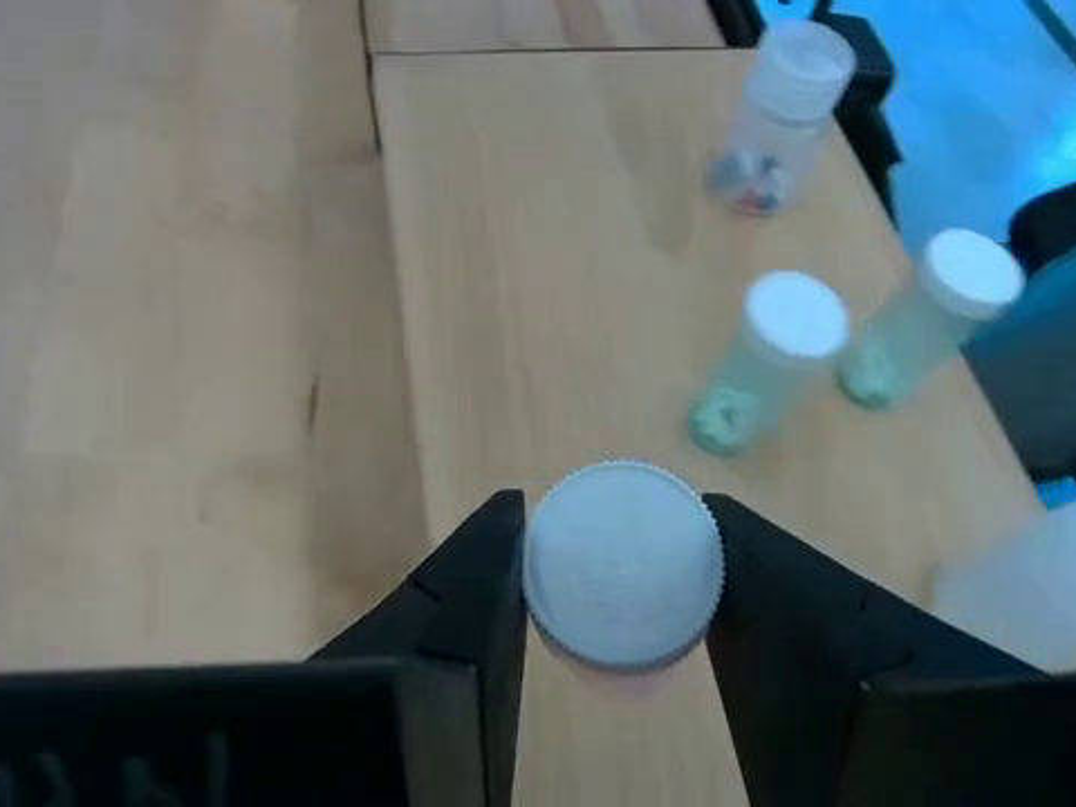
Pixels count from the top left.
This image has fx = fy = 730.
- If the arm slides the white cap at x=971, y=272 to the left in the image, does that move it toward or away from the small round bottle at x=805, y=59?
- Toward.
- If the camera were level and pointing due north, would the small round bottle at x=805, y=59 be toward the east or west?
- East.
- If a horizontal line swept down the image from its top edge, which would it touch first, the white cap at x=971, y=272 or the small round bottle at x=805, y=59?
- The small round bottle.
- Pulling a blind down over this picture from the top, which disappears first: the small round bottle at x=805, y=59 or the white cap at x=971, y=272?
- The small round bottle.
